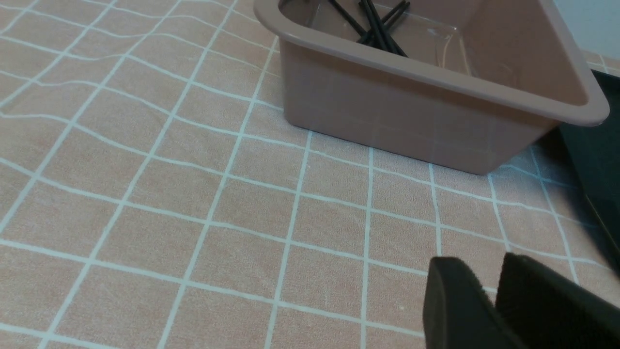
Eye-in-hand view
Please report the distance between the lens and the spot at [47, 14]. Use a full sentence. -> In camera coordinates, the spot at [47, 14] has a depth of 36.0 centimetres.
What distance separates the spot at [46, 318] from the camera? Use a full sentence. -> The spot at [46, 318] sits 20.0 centimetres from the camera.
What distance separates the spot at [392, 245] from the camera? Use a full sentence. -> In this image, the depth of the spot at [392, 245] is roughly 28.4 centimetres.
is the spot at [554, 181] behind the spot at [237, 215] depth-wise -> yes
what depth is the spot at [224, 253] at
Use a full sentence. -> The range from the camera to the spot at [224, 253] is 24.7 centimetres.
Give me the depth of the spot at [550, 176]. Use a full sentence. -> The z-distance from the camera to the spot at [550, 176] is 38.4 centimetres.
